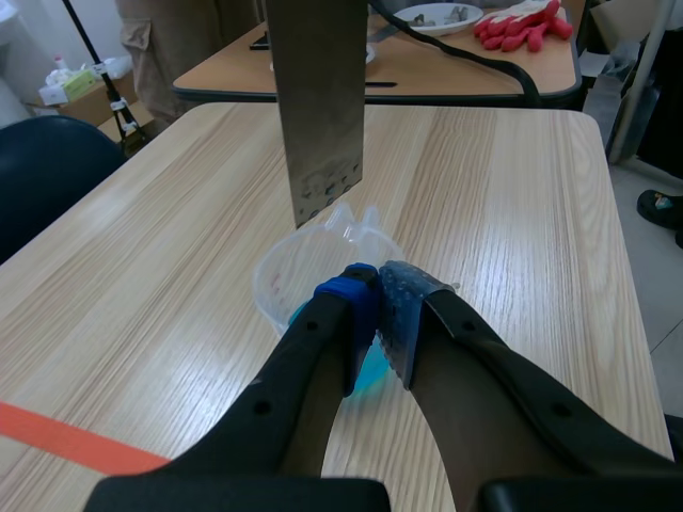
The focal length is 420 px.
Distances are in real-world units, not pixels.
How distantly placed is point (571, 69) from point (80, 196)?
72.6cm

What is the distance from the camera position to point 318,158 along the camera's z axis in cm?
16.7

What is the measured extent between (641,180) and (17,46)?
2706mm

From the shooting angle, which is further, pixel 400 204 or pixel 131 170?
pixel 131 170

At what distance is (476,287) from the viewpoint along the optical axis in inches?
13.52

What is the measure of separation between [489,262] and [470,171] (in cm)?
14.5

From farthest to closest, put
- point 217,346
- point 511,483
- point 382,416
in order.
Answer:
1. point 217,346
2. point 382,416
3. point 511,483

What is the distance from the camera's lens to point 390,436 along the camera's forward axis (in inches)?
10.40

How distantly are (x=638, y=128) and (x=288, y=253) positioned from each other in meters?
1.80

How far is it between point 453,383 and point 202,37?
3.825ft

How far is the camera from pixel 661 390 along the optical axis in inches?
38.91

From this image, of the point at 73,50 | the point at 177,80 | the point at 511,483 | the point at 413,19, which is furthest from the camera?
the point at 73,50

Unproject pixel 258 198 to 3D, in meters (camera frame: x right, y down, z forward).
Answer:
(-0.097, -0.073, 0.473)

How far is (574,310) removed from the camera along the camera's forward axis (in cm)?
31.6

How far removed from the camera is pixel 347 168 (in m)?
0.19

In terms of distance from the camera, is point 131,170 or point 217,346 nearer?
point 217,346

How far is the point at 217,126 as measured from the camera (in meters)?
0.62

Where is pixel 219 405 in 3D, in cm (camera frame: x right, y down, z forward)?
(-8.8, 10.0, 29.4)

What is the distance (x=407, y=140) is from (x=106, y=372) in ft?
1.35

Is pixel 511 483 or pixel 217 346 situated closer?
pixel 511 483

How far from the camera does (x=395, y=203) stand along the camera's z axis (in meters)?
0.44

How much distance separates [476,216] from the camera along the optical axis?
40.8 cm

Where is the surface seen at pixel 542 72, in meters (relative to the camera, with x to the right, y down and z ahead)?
(0.296, -0.288, 0.622)
